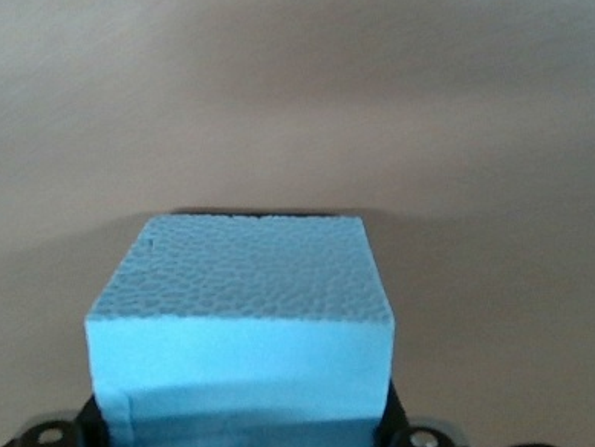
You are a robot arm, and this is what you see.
the blue block near (240,366) → the surface at (526,118) length: 111 mm
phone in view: no
the surface at (435,204) depth: 175 mm
